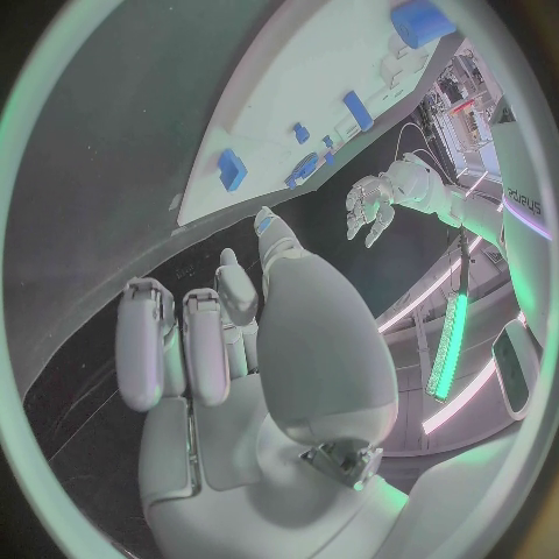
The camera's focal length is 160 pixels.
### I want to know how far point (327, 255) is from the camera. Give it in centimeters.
The camera is 116.2 cm from point (327, 255).

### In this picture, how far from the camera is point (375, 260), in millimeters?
That's 1128 mm.

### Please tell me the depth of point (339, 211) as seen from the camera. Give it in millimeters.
1062 mm.

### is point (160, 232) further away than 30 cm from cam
nope

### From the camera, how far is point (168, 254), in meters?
I'd estimate 0.206 m.

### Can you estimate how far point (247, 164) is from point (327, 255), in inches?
Around 43.3 in.

